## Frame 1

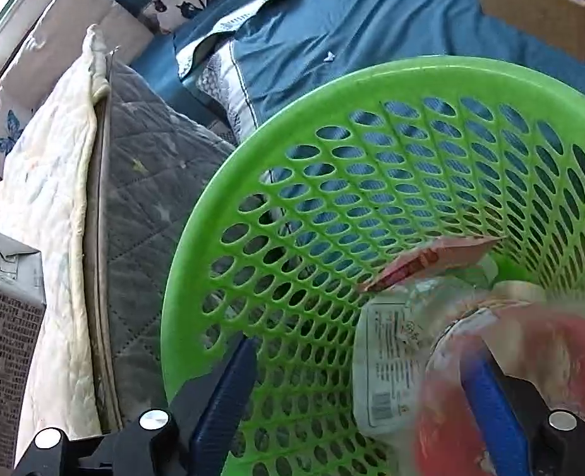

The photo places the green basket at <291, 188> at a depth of 0.27 metres.
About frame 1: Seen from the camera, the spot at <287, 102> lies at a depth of 0.67 metres.
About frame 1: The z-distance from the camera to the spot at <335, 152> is 0.27 metres.
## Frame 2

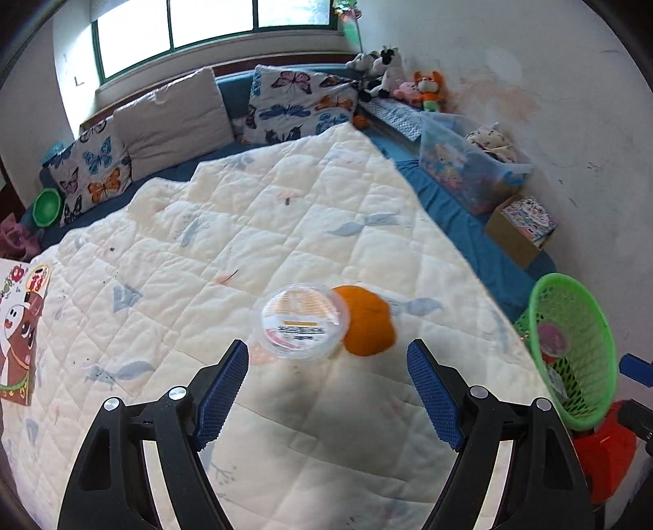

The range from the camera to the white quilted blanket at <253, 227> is 0.28 metres.
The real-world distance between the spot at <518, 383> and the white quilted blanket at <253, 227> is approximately 0.32 metres.
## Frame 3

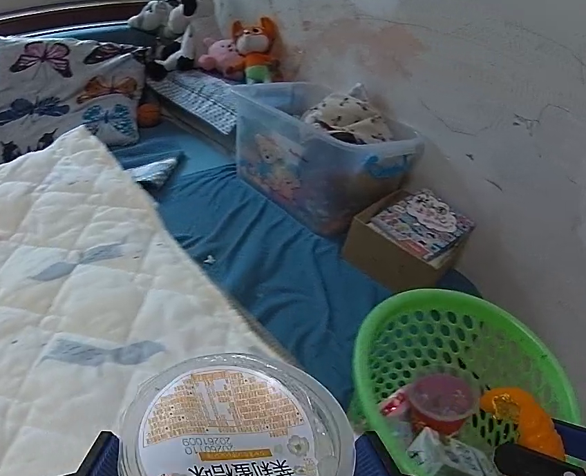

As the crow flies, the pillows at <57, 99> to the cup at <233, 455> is 1.41 metres.
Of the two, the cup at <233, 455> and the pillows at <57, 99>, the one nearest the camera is the cup.
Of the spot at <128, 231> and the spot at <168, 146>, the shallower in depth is the spot at <128, 231>.
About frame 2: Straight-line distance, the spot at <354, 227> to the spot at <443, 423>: 0.23 metres.
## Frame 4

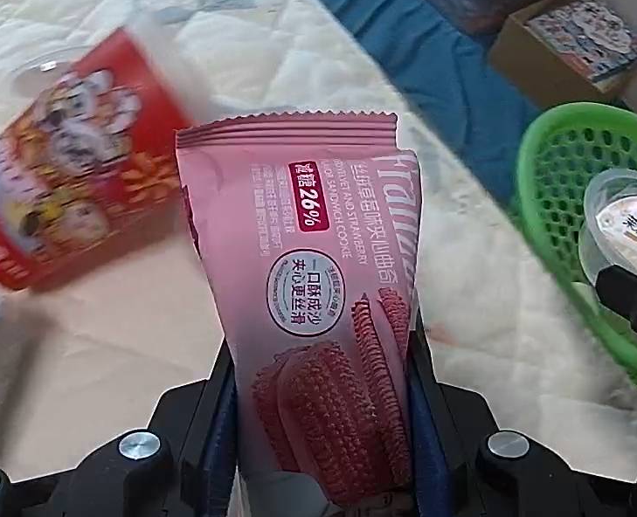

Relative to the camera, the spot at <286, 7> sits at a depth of 0.35 metres.
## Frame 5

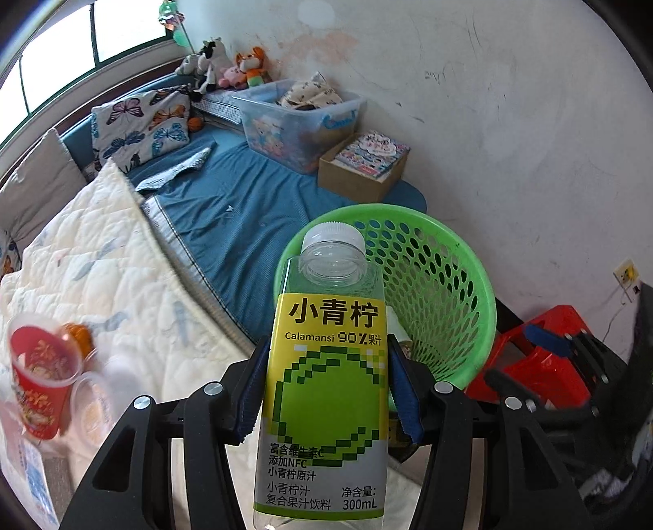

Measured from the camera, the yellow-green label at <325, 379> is 0.09 metres away.
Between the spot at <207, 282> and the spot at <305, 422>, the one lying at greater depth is the spot at <207, 282>.
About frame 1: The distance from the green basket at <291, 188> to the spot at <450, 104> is 0.12 metres.
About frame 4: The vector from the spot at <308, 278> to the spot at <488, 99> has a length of 0.80 metres.
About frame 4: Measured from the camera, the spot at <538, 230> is 0.34 metres away.
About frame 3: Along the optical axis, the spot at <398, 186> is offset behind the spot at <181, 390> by 0.95 metres.
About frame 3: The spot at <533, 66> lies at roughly 0.76 metres from the camera.
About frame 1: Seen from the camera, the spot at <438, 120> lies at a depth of 0.21 metres.
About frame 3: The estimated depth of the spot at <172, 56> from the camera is 1.39 metres.
